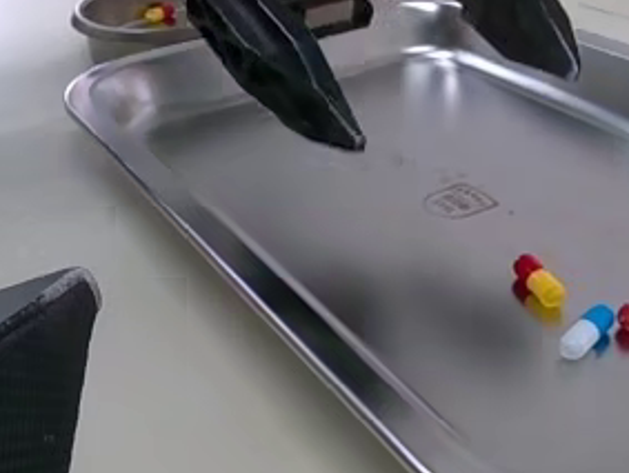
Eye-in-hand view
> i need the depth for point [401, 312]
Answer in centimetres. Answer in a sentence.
Along the camera's viewing axis, point [401, 312] is 25.2 centimetres out.
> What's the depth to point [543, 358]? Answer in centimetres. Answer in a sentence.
In camera coordinates, point [543, 358] has a depth of 23.3 centimetres.
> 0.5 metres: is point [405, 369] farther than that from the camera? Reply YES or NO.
NO
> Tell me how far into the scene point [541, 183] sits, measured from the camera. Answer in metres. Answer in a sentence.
Point [541, 183] lies at roughly 0.320 metres from the camera.
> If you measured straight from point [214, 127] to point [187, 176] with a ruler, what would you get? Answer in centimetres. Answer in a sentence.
Taking depth into account, point [214, 127] and point [187, 176] are 5.5 centimetres apart.
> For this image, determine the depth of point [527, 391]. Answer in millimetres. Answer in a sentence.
The depth of point [527, 391] is 221 millimetres.
